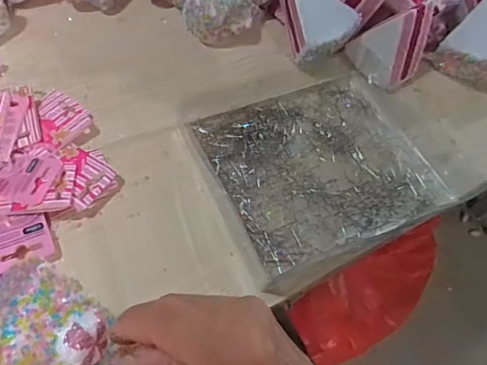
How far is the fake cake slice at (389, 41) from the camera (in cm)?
46.2
